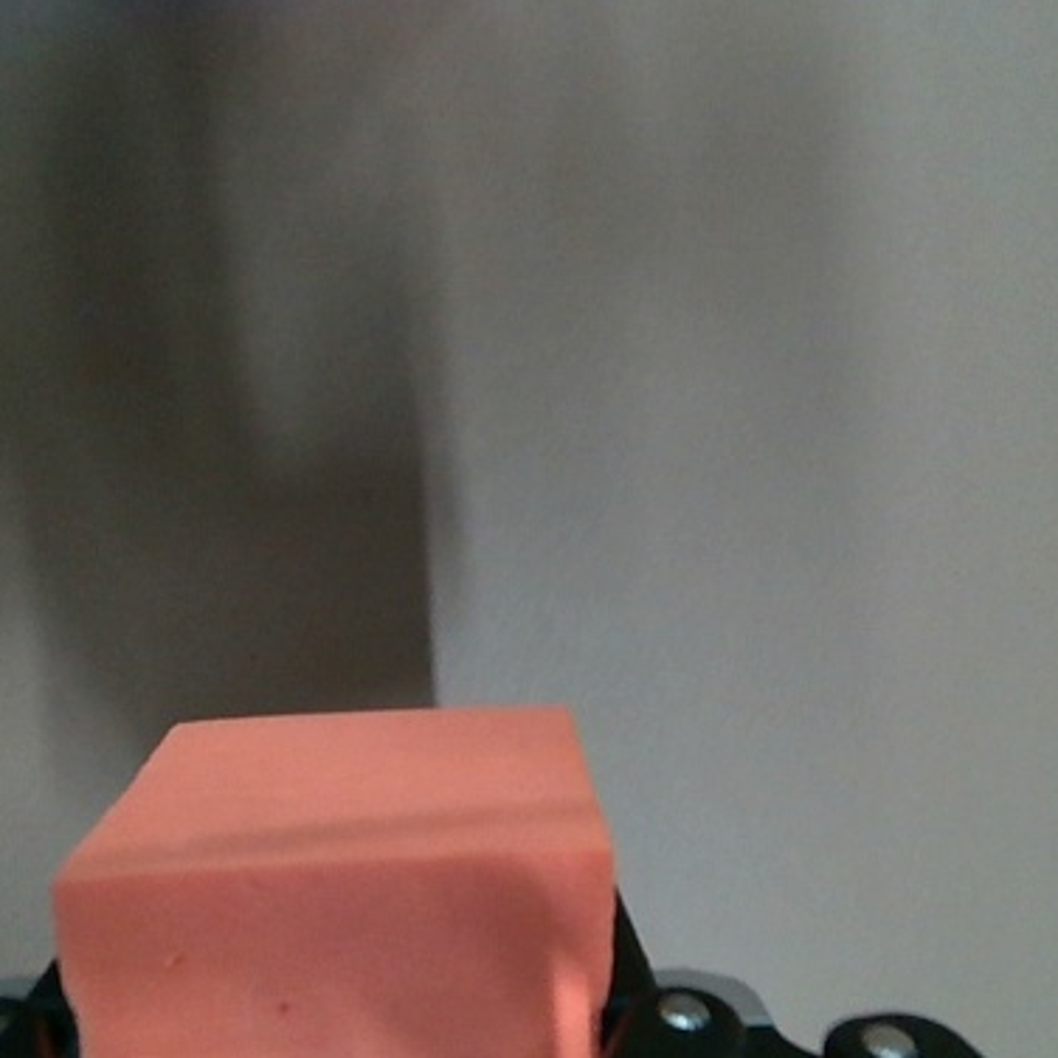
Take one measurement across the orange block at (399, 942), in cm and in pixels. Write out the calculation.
Physical size ≈ 5.9 cm
Edges: (57, 942), (609, 942)
Size in the image = 609 − 57 = 552 px
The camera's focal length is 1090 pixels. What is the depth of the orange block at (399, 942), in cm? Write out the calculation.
Depth = focal length × physical size / size in the image = 1090 × 5.9 / 552 = 11.7 cm
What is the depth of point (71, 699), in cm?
22.4
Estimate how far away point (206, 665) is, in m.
0.228
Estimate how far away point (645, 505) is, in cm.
24.3
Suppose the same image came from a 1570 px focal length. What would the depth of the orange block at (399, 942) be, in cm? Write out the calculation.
Depth = focal length × physical size / size in the image = 1570 × 5.9 / 552 = 16.8 cm
